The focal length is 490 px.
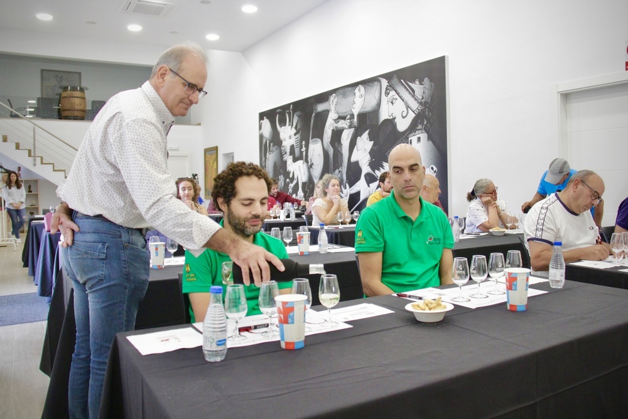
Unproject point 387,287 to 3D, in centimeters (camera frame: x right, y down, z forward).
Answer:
(35, 37, 233)

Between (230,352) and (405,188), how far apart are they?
1362 mm

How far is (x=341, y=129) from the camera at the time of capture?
805cm

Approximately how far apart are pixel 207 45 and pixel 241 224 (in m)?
9.71

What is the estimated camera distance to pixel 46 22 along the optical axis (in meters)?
9.91

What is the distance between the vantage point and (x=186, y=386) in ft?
3.64

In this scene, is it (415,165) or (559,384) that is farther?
(415,165)

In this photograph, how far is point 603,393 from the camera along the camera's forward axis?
1514 millimetres

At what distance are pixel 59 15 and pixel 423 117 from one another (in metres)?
7.35

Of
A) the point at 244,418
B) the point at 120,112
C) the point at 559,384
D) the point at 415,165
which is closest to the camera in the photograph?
the point at 244,418

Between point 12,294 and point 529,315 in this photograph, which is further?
point 12,294

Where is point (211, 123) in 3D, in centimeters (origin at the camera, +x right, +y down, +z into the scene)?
(-269, -227, 1298)

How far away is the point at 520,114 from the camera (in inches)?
217

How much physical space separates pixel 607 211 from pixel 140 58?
11781 millimetres

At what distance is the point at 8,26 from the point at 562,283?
12439 millimetres

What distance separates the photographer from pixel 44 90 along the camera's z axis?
13.9 metres

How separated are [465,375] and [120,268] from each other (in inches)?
48.4

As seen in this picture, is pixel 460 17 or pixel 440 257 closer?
pixel 440 257

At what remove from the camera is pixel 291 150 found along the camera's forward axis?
950 centimetres

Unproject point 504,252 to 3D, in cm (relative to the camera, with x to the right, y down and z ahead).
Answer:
(155, 35, 400)

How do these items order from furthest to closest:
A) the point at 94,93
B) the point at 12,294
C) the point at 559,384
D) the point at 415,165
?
the point at 94,93 > the point at 12,294 > the point at 415,165 > the point at 559,384

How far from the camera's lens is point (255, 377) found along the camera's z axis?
1159mm

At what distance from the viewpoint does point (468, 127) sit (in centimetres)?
608
